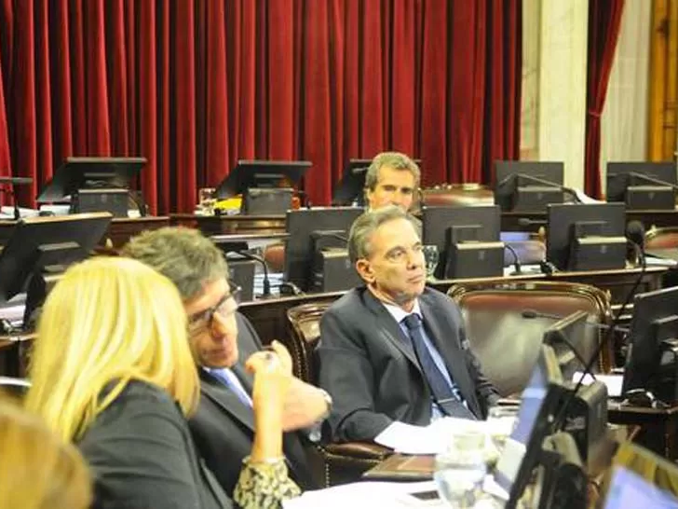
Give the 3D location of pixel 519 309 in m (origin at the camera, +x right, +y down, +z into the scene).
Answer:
(0.61, 0.18, 4.12)

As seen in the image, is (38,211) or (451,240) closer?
(451,240)

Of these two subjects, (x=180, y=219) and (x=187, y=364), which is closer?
(x=187, y=364)

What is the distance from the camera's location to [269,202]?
814 cm

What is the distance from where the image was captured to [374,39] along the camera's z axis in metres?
10.7

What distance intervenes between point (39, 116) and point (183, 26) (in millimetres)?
1459

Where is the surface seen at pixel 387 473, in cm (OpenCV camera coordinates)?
(10, 47, 262)

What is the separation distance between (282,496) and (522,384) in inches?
72.9

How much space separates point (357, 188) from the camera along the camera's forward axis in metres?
8.45

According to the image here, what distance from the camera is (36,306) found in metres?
3.96

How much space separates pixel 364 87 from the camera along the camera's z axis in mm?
10703

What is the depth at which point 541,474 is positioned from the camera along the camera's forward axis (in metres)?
1.80

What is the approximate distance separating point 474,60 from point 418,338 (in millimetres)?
7935

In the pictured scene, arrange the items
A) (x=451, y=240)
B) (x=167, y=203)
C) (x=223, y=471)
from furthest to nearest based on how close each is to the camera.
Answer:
(x=167, y=203)
(x=451, y=240)
(x=223, y=471)

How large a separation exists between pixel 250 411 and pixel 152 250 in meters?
0.47

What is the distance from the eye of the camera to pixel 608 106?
1133 cm

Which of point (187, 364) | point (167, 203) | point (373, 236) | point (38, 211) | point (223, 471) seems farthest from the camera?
point (167, 203)

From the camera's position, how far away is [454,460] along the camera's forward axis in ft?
7.46

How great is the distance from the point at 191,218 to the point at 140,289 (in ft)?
22.1

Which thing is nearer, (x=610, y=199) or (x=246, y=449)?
(x=246, y=449)

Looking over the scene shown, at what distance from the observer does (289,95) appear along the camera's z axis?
1015 cm

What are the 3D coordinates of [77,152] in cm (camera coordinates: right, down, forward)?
(-191, -75, 893)

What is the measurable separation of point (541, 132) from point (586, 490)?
9180 millimetres
